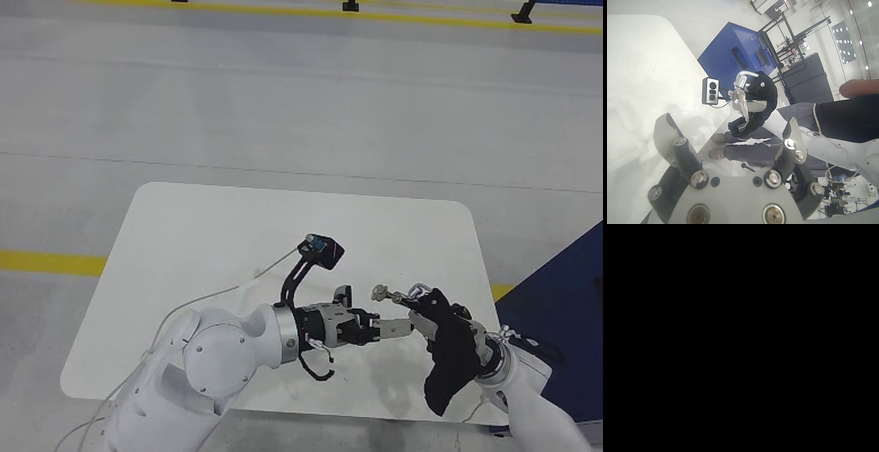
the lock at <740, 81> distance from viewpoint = 144 millimeters
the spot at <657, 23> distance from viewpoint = 416 millimeters
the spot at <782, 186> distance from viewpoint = 58 millimeters
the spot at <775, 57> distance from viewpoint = 1636 millimeters
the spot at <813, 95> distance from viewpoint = 3820 millimeters
